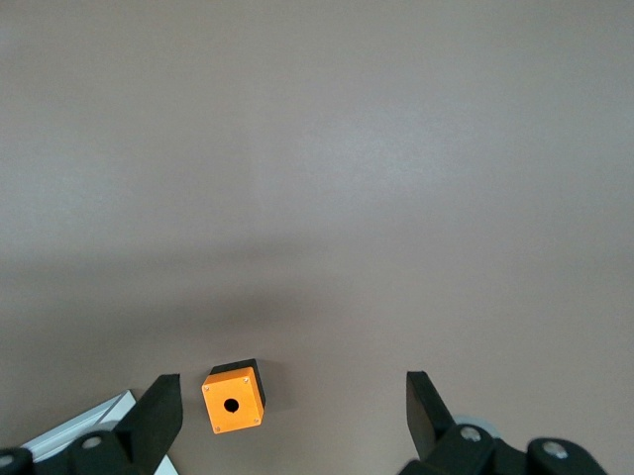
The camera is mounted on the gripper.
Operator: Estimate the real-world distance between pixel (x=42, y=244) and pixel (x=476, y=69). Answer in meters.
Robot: 0.71 meters
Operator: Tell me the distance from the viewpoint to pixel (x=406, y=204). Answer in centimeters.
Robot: 59 centimeters
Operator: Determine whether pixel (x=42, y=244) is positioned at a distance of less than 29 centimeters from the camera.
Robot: no
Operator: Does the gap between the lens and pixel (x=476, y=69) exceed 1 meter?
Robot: no
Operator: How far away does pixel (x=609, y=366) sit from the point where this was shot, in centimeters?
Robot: 62 centimeters
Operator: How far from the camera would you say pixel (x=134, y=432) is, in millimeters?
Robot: 114 millimeters
